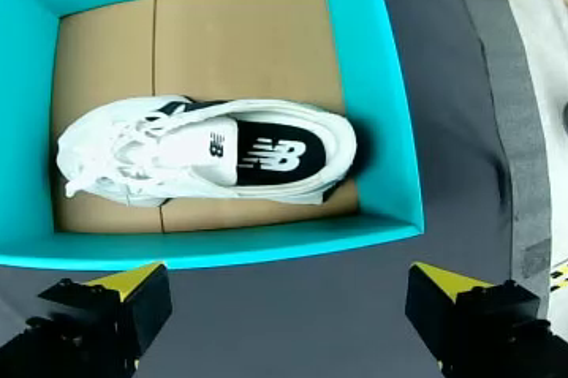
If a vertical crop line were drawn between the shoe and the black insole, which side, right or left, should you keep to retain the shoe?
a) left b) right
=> a
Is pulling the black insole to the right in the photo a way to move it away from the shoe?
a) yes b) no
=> a
